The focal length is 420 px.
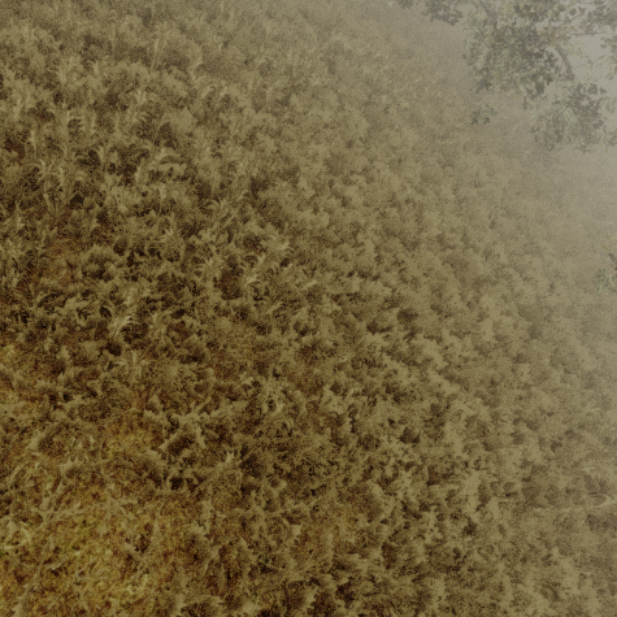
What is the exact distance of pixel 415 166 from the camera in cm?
1061

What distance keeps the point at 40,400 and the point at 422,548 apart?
493 centimetres

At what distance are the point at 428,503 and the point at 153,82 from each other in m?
8.35

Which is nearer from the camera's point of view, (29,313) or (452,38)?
(29,313)

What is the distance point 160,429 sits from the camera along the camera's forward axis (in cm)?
509

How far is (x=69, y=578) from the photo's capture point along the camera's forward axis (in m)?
4.03

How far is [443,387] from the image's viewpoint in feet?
23.1

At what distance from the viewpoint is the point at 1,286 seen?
4855mm

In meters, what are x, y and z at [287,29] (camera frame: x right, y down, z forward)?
(-0.54, -7.34, 10.33)

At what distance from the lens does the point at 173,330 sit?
5.73 metres

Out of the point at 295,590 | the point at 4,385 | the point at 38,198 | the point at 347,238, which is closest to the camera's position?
the point at 4,385

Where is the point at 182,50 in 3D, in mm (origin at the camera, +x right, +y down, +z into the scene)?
(-2549, -5249, 8026)

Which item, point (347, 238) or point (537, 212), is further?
point (537, 212)

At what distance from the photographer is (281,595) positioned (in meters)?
4.92

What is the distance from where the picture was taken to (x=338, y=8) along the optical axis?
41.7 feet

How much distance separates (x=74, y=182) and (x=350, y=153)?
558cm

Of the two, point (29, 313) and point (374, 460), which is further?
point (374, 460)

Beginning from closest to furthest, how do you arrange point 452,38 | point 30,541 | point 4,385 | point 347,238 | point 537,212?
point 30,541 → point 4,385 → point 347,238 → point 537,212 → point 452,38

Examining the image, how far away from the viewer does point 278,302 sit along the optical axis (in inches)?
233

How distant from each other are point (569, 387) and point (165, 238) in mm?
8641

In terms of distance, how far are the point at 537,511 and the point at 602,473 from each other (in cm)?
233

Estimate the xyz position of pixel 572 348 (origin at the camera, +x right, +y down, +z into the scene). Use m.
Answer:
(6.25, 0.91, 9.90)

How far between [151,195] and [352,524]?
5419 mm
